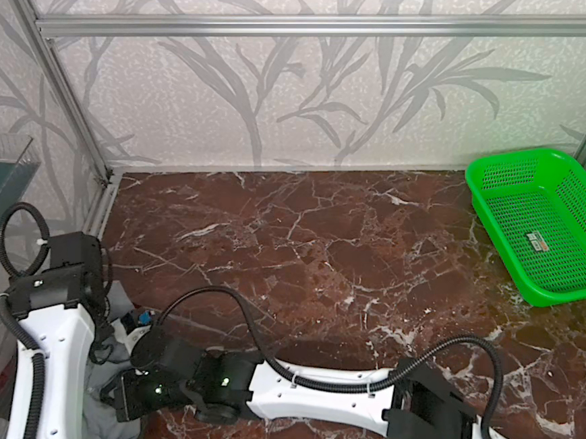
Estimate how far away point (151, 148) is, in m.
1.240
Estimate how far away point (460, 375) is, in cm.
91.5
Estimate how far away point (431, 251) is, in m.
1.097
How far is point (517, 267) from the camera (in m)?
0.949
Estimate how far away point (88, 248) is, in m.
0.646
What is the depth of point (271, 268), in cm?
106.8
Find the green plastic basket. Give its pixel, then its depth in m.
(553, 235), 1.115 m
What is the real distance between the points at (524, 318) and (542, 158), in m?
0.403
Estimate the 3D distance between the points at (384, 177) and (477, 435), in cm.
74.3
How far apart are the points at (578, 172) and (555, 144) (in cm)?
14.0
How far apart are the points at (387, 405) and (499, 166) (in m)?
0.771
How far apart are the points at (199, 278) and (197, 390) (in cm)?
44.0
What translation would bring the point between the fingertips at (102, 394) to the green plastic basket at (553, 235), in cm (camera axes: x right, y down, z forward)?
85.6, -23.0, 35.7
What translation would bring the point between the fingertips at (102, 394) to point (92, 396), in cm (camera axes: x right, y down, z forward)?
-0.8, -0.3, -1.5
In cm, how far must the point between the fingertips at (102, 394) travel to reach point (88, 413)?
3.1
